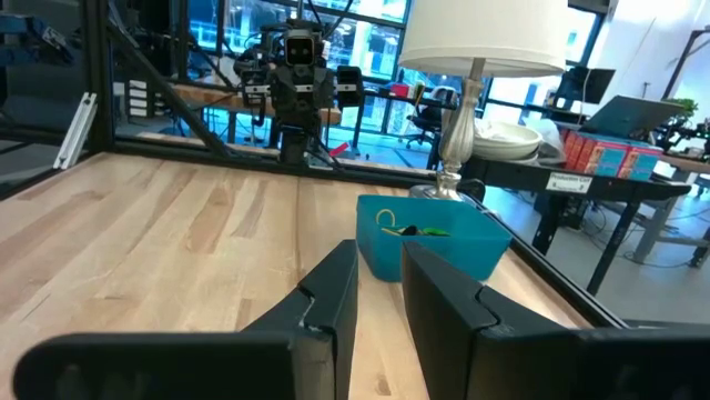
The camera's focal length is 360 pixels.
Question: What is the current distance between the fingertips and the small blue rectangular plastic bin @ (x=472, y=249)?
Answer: 14.3 inches

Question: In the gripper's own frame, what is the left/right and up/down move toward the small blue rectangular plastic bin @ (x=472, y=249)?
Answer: right by 5.3 inches, down by 6.2 inches

